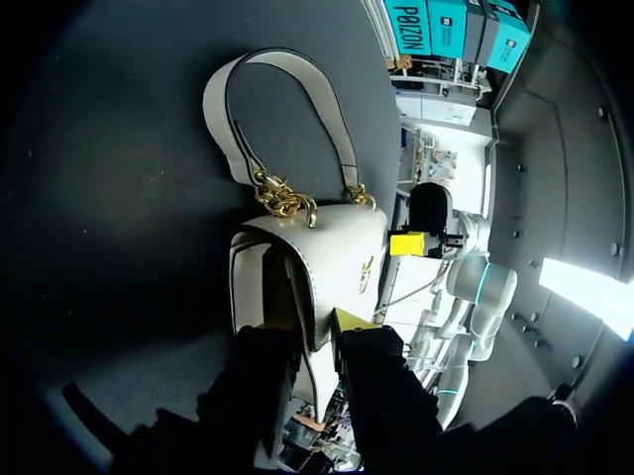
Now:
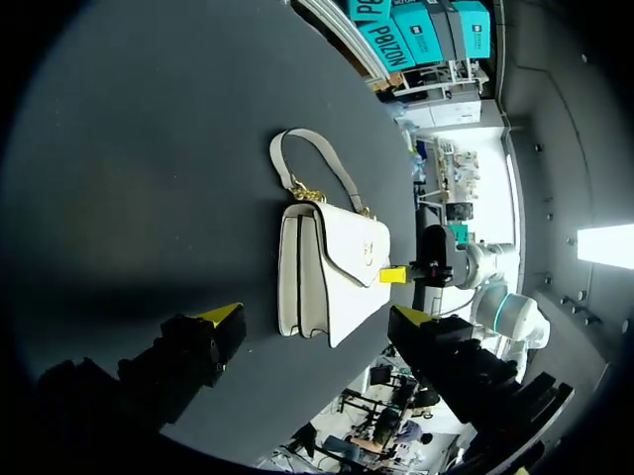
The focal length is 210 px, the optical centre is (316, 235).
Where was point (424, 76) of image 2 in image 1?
[425, 69]
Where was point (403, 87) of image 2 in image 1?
[401, 73]
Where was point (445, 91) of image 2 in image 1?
[442, 88]
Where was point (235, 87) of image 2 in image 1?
out of view
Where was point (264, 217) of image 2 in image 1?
[215, 230]
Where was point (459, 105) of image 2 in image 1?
[452, 105]
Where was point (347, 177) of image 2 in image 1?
[350, 163]
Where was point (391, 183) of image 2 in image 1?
[383, 172]
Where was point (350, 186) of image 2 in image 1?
[350, 175]
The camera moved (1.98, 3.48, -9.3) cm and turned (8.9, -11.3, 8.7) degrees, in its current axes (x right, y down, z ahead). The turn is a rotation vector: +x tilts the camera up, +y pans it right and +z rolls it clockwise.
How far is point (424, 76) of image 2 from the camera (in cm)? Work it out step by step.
Same point in image 1: (425, 69)
Lens distortion: too large to triangulate
Depth ≈ 254.2 cm
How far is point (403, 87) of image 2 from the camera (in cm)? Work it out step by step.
Same point in image 1: (401, 73)
Lens distortion: too large to triangulate
Depth ≈ 281.1 cm
